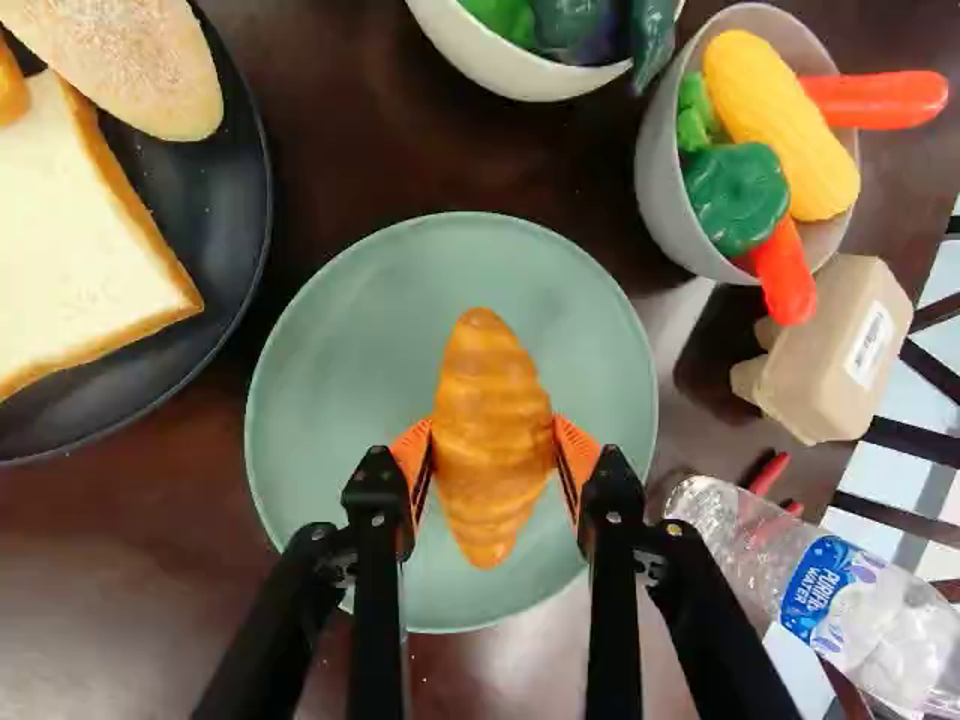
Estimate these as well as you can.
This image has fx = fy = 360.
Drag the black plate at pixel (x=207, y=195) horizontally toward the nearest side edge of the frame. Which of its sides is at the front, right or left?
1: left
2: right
1
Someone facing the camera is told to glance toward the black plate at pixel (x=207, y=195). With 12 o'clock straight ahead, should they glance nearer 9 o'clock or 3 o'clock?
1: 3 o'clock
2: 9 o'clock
1
